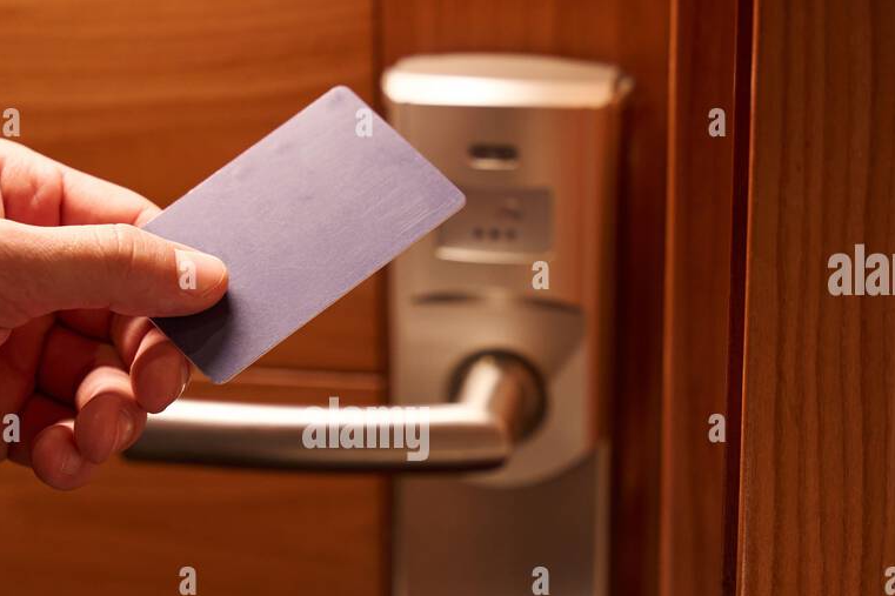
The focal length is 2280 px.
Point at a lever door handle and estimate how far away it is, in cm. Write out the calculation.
Location: (285, 429)
Opposite edges: (126, 453), (542, 407)
Apparent size = √((542 - 126)² + (453 - 407)²) = 419 px
Real size ≈ 13.5 cm
Distance from the camera = focal length · real size / apparent size = 2280 · 13.5 / 419 = 73.5 cm
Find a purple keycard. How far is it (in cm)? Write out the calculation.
Location: (300, 227)
Opposite edges: (168, 337), (401, 139)
Apparent size = √((401 - 168)² + (337 - 139)²) = 306 px
Real size ≈ 9.0 cm
Distance from the camera = focal length · real size / apparent size = 2280 · 9.0 / 306 = 67.1 cm
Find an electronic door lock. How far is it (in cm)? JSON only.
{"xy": [481, 416], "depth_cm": 73.0}
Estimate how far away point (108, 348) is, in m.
0.772
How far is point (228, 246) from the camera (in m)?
0.672
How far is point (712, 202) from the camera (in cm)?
71.9
